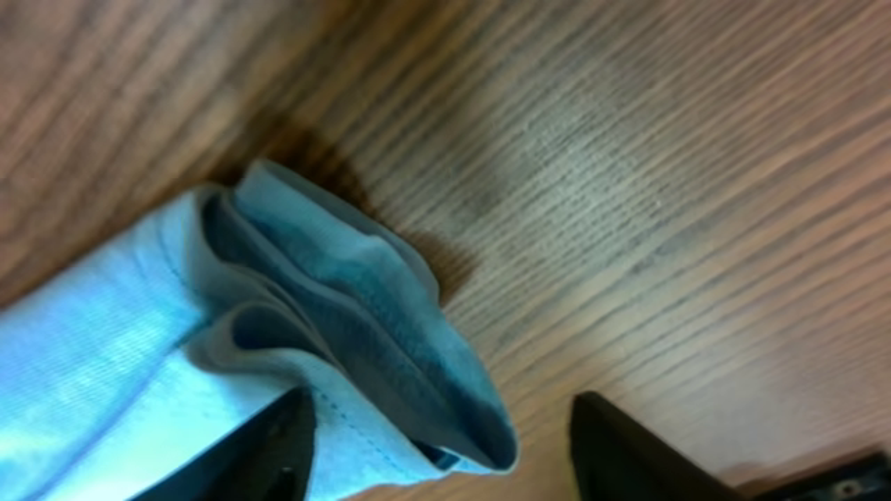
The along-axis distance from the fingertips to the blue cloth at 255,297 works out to 1.6 cm.
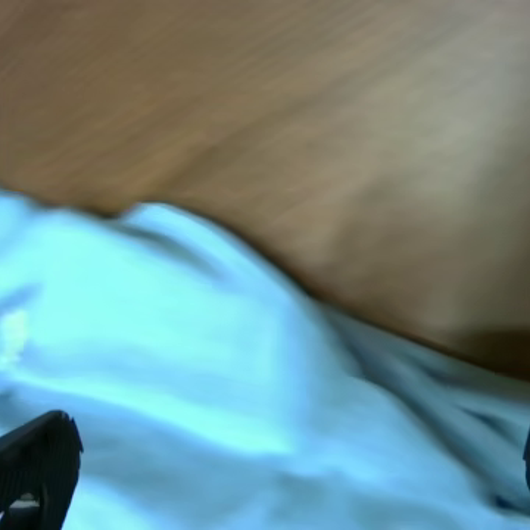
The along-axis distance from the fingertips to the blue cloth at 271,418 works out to 9.5 cm.
